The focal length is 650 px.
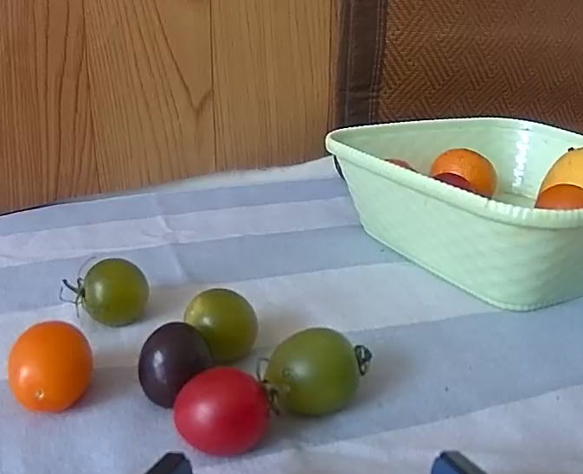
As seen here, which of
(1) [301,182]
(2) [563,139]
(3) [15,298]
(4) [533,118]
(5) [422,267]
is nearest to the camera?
(3) [15,298]

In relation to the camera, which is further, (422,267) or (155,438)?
(422,267)

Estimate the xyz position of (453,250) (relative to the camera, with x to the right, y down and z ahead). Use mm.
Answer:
(73, 5, 287)

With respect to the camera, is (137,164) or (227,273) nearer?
(227,273)

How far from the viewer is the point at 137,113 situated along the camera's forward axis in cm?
45.2

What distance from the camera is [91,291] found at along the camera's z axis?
10.17 inches

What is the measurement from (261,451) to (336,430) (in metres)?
0.027

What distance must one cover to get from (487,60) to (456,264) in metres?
0.282

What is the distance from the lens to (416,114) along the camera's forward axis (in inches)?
20.18

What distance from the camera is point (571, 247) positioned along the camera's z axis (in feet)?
0.840

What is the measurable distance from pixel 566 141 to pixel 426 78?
0.137m

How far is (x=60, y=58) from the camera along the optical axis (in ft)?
1.368

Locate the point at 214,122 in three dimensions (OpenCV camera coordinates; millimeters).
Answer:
(-57, -86, 473)

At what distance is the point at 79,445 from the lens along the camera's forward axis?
0.196 metres

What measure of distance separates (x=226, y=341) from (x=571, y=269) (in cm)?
15.4

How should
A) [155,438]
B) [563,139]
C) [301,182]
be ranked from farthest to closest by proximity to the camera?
[301,182], [563,139], [155,438]

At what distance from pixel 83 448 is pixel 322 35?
1.188ft

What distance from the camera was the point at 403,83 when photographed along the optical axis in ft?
1.623

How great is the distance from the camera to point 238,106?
1.553 ft

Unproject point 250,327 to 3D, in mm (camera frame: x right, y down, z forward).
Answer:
(-15, 34, 240)

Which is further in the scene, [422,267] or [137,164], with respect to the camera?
[137,164]

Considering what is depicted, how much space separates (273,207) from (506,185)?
0.160 metres

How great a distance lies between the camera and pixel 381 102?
49.7 centimetres
